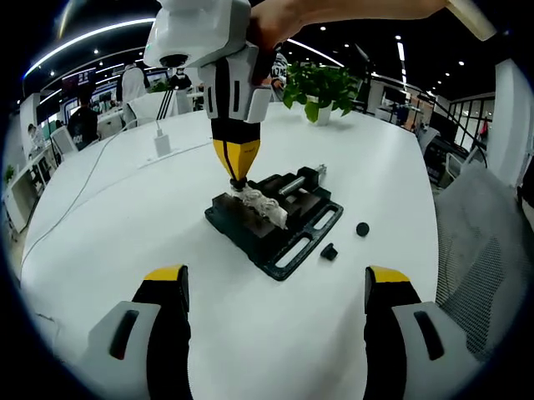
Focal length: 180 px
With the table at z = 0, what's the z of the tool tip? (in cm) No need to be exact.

The tips are 5 centimetres up.

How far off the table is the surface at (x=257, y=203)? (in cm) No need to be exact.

It's 5 centimetres up.

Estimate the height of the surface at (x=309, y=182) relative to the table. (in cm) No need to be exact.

Its height is 3 centimetres.

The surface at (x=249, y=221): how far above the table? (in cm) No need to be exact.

Its height is 4 centimetres.

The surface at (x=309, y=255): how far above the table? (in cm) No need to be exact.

Its height is 0 centimetres.

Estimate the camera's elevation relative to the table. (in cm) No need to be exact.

The camera is at 16 centimetres.

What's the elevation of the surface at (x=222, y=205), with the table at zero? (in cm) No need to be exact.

It's 4 centimetres up.

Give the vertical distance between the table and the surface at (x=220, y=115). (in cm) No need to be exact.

Its height is 13 centimetres.

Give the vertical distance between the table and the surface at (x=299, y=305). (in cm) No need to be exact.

Its height is 0 centimetres.

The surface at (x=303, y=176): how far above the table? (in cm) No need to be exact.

It's 4 centimetres up.

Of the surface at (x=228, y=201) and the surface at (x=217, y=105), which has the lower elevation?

It's the surface at (x=228, y=201).

